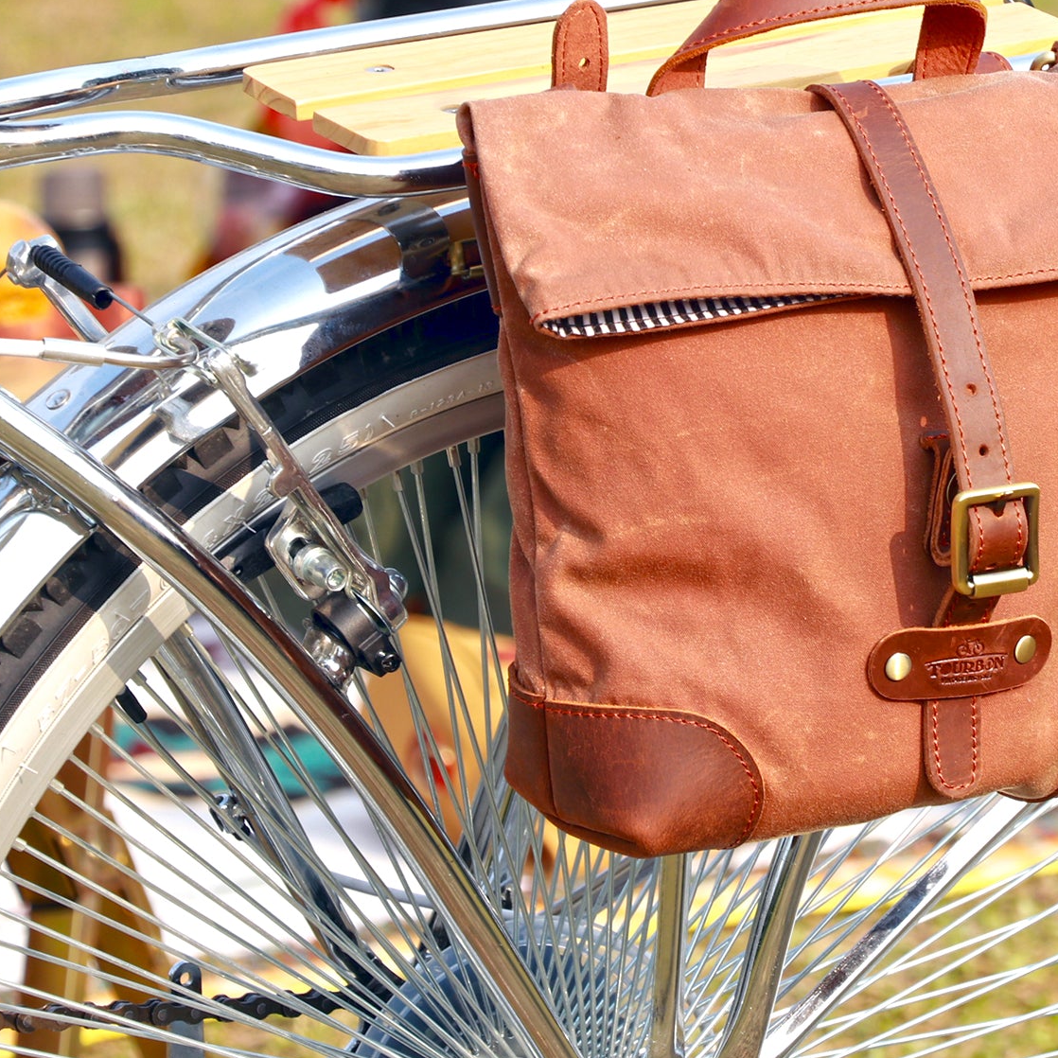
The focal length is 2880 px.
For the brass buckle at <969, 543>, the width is 1.3 inches.
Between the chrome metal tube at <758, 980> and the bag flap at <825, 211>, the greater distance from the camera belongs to the chrome metal tube.
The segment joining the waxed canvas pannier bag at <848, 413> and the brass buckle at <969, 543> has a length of 2.6 inches.
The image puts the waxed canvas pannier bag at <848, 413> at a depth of 42.6 inches.
